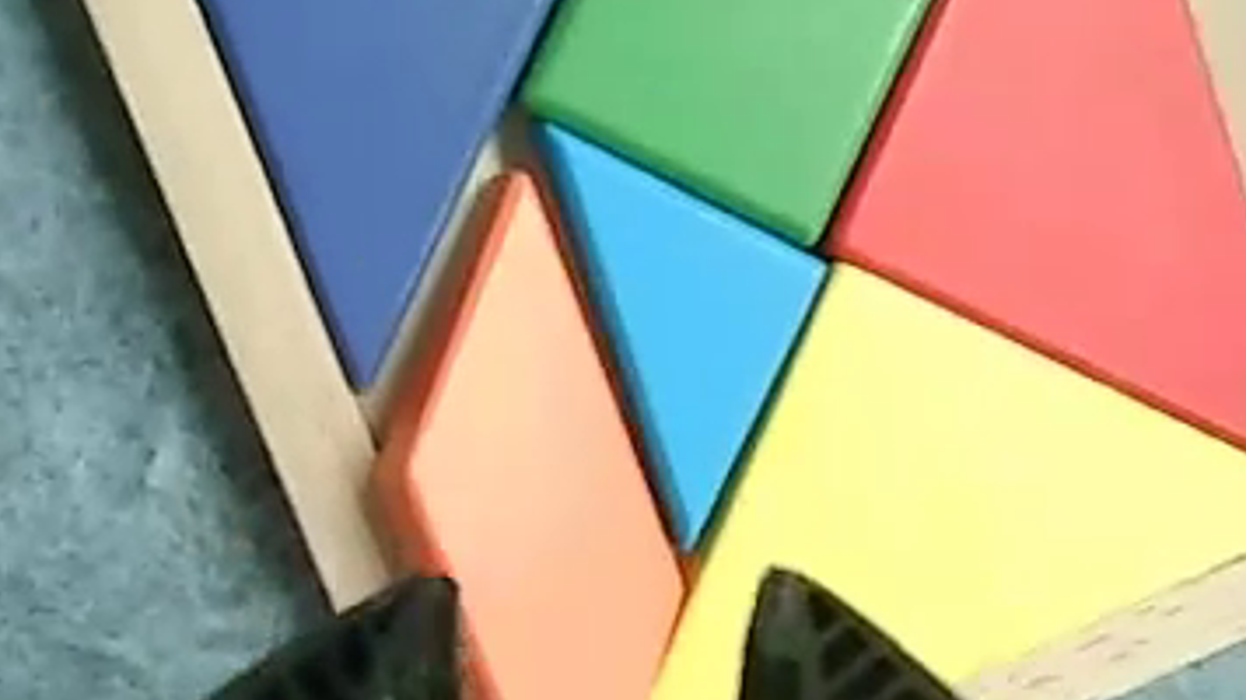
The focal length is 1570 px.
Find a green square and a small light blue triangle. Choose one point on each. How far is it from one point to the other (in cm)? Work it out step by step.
Green square: at (729, 12), depth: about 16.6 cm
Small light blue triangle: at (684, 309), depth: about 16.6 cm
Gap in the image plane: about 3.2 cm
Depth gap = 16.6 - 16.6 = 0.0 cm
Distance = sqrt(gap in the image plane^2 + depth gap^2) = sqrt(3.2^2 + 0.0^2) = 3.2 cm
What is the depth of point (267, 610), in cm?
16.8
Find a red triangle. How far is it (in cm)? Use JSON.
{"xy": [1072, 152], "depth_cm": 17.5}
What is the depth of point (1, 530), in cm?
16.3
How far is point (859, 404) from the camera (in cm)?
17.1
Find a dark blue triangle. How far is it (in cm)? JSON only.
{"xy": [393, 43], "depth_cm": 16.0}
